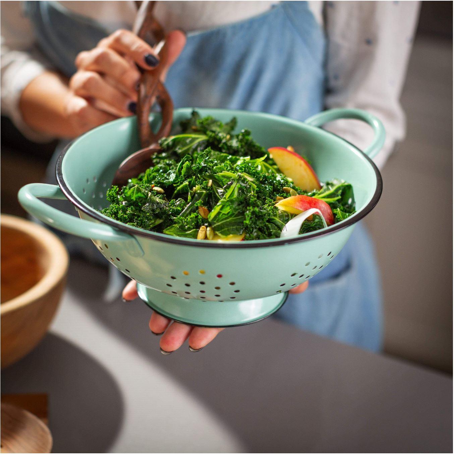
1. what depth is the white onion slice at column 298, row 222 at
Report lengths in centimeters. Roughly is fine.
50
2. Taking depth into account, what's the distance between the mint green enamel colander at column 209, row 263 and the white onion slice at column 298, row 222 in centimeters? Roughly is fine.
8
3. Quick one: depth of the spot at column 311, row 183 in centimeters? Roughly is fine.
60
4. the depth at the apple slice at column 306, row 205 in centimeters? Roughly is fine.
52
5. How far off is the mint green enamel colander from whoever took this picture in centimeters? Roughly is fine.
47
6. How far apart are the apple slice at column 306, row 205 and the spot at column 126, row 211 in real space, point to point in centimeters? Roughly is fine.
14
